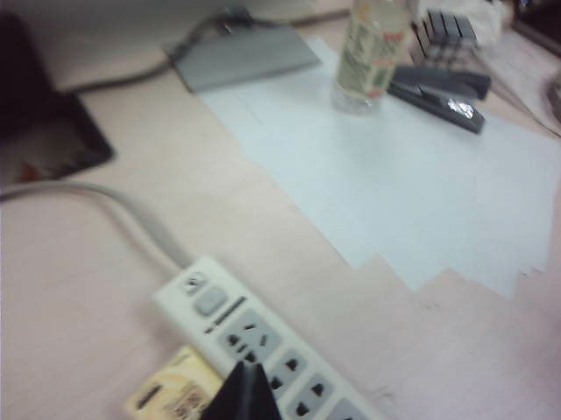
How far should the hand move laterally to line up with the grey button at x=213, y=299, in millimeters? left by 47
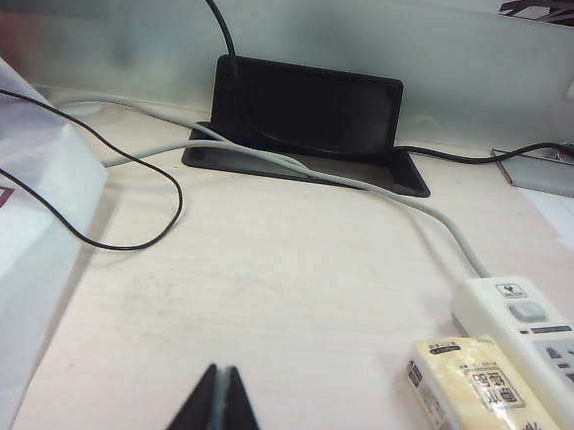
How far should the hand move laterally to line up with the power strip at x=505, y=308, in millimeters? right by 160
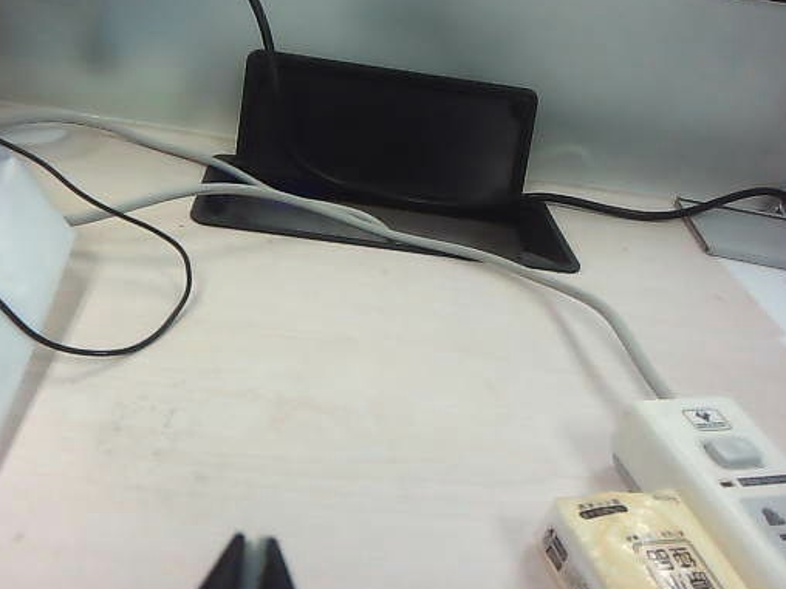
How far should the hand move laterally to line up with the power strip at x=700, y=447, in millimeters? right by 161
